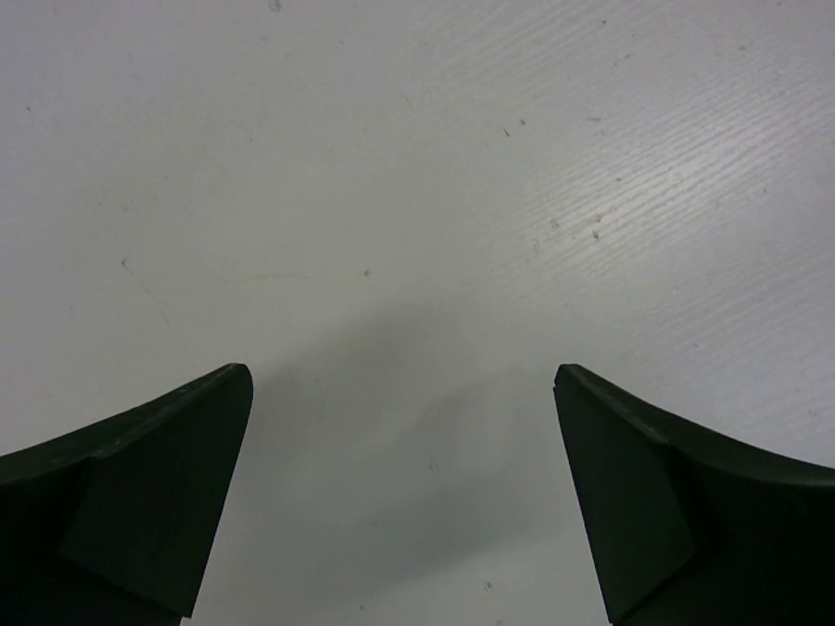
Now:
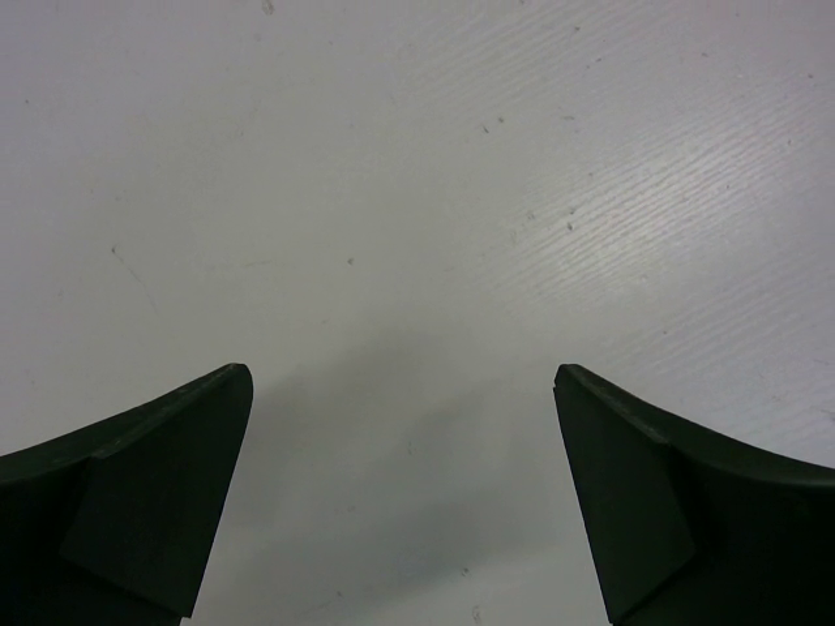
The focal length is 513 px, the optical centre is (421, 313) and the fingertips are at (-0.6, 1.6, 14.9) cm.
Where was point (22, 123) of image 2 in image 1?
[23, 130]
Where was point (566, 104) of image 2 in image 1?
[592, 105]
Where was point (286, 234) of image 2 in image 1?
[296, 240]
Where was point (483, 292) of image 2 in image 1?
[504, 304]
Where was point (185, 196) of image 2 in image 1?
[193, 203]
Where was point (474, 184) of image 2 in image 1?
[494, 191]
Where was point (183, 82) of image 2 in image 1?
[188, 86]
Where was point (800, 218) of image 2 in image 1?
out of view
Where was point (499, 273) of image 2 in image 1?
[521, 285]
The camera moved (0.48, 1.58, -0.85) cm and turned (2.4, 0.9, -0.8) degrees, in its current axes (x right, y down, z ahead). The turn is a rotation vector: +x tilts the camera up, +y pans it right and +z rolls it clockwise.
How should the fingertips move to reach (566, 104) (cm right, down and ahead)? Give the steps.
In image 1: (592, 105)
Lens distortion: small
Corrected for the turn = (592, 105) rotated by (-2.4, -0.9, 0.8) degrees = (583, 133)
Parallax in y = 133 - 104 = 29 px
Pixels from centre = 133 - 313 = -180 px
Depth = (focal length * move down - pixels from centre * move ahead) / parallax = (513 * 1.58 - (-180) * (-0.85)) / 29 = (810.54 - 153) / 29 = 657.54 / 29 = 22.7 cm
Right of the camera = (x - centre x) * depth / focal length = (566 - 421) * 22.7 / 513 = 6.4 cm
Down from the camera = (y - centre y) * depth / focal length = (104 - 313) * 22.7 / 513 = -9.2 cm
Offset = (right, down, depth) - fingertips = (6.4, -9.2, 22.7) - (-0.6, 1.6, 14.9) = (7.0, -10.8, 7.8) cm
Between the fingers? no
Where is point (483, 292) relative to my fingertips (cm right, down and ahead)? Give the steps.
In image 1: (504, 304)
Lens distortion: small
Corrected for the turn = (504, 304) rotated by (-2.4, -0.9, 0.8) degrees = (496, 327)
Parallax in y = 327 - 292 = 35 px
Pixels from centre = 327 - 313 = 14 px
Depth = (focal length * move down - pixels from centre * move ahead) / parallax = (513 * 1.58 - 14 * (-0.85)) / 35 = (810.54 - (-11.9)) / 35 = 822.44 / 35 = 23.5 cm
Right of the camera = (x - centre x) * depth / focal length = (483 - 421) * 23.5 / 513 = 2.8 cm
Down from the camera = (y - centre y) * depth / focal length = (292 - 313) * 23.5 / 513 = -1.0 cm
Offset = (right, down, depth) - fingertips = (2.8, -1.0, 23.5) - (-0.6, 1.6, 14.9) = (3.4, -2.6, 8.6) cm
Between the fingers? no
